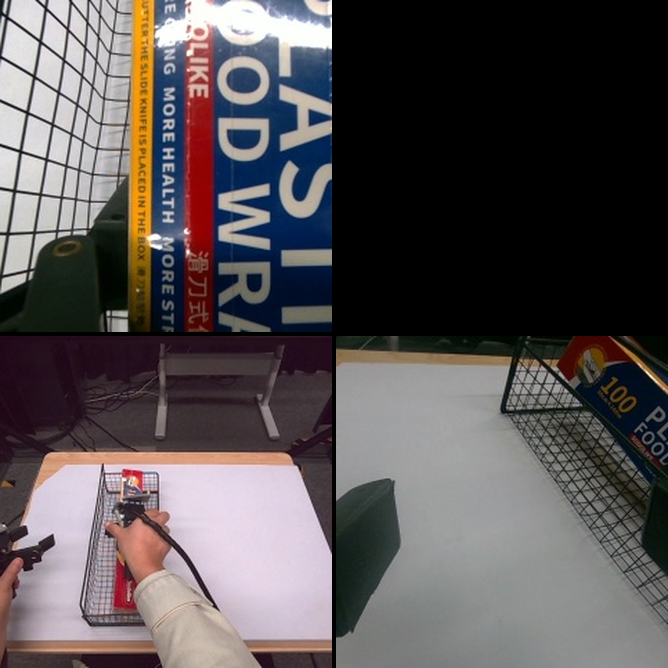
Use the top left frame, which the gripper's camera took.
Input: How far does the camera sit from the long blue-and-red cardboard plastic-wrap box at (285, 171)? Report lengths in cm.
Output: 5.2 centimeters
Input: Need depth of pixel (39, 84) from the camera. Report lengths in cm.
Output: 19.3 centimeters
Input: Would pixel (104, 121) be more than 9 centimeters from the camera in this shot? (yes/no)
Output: yes
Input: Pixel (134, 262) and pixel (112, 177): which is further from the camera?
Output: pixel (112, 177)
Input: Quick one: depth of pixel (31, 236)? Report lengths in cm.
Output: 17.4 centimeters
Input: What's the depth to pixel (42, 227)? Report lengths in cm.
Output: 17.2 centimeters
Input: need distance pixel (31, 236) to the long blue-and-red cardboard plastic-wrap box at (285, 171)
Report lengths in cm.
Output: 15.5 centimeters
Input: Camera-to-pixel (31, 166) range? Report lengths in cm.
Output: 18.3 centimeters
